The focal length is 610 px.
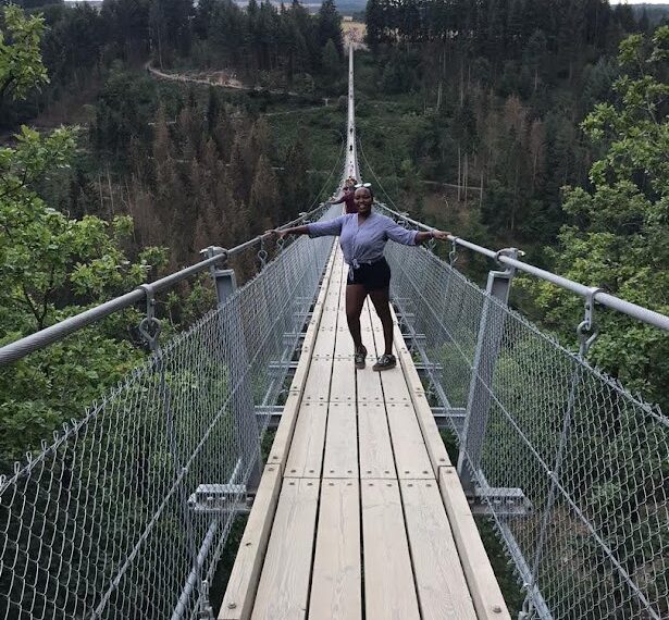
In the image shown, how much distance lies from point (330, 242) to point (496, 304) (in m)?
7.98

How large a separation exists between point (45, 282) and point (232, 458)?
5336 millimetres

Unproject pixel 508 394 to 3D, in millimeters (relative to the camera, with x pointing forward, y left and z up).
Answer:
(2299, -652, -316)

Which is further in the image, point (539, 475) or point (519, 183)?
point (519, 183)

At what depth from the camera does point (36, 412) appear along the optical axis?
4.87 metres

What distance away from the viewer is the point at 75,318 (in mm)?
1099

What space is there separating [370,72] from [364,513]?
3025 inches

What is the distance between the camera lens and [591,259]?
963cm

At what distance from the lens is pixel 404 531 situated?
208 cm

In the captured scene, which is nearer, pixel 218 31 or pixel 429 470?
pixel 429 470

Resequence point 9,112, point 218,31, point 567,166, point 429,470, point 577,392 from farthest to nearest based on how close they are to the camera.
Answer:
1. point 218,31
2. point 9,112
3. point 567,166
4. point 429,470
5. point 577,392

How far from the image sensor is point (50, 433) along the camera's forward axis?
4.99 m

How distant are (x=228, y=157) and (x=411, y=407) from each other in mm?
49638

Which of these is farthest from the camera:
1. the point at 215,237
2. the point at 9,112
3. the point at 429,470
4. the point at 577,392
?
the point at 9,112

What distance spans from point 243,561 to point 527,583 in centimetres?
83

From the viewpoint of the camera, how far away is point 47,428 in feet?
16.3

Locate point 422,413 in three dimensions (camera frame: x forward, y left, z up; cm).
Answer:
(299, -43, -51)

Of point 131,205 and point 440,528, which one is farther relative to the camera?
point 131,205

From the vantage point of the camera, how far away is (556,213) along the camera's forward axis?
40.8 m

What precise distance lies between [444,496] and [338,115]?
6291cm

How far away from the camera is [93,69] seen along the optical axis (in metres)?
76.1

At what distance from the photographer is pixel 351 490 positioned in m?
2.39

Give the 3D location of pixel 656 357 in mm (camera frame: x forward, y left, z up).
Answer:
(7914, -4155, -611)
